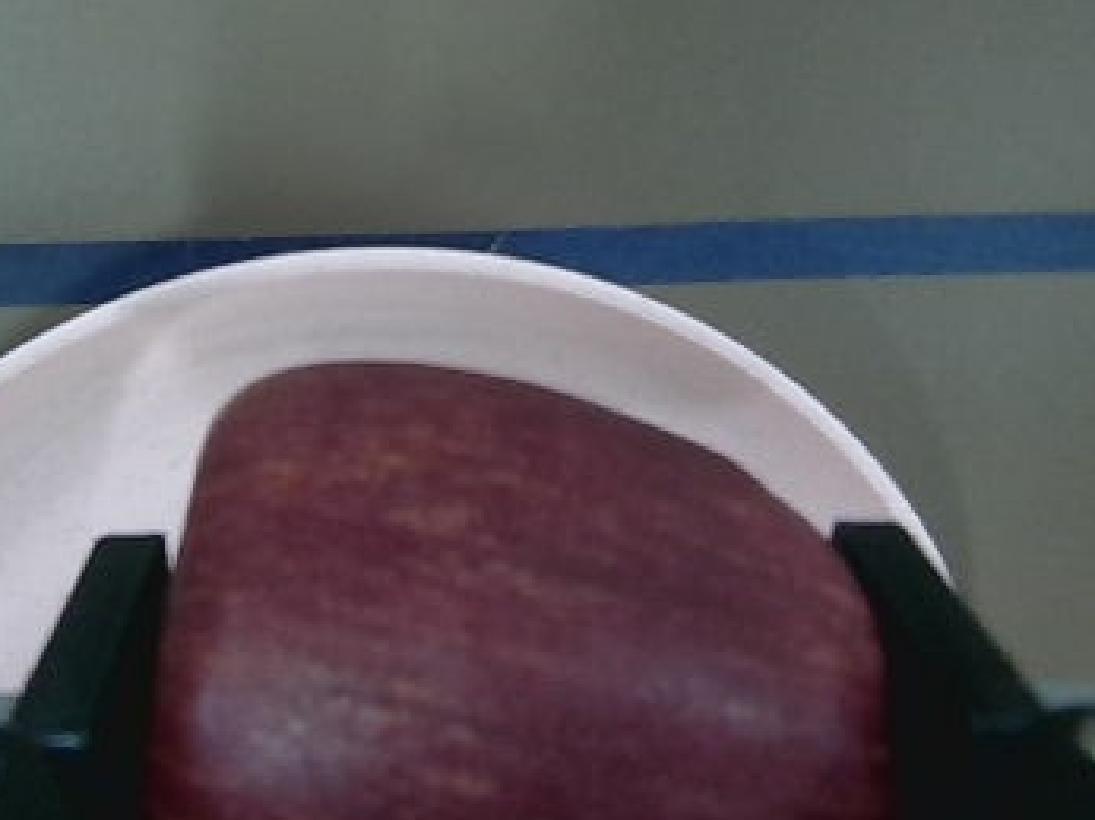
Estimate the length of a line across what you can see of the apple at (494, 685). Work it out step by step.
True size ≈ 6.3 cm
Edge pixels: (159, 685), (881, 685)
Size in pixels = 881 − 159 = 722 px
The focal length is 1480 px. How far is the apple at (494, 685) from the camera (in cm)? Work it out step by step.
Depth = focal length × true size / size in pixels = 1480 × 6.3 / 722 = 12.9 cm
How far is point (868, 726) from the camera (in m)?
0.129
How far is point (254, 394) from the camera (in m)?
0.163
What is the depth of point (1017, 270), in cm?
24.3
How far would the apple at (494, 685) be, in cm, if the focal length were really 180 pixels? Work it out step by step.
Depth = focal length × true size / size in pixels = 180 × 6.3 / 722 = 1.6 cm
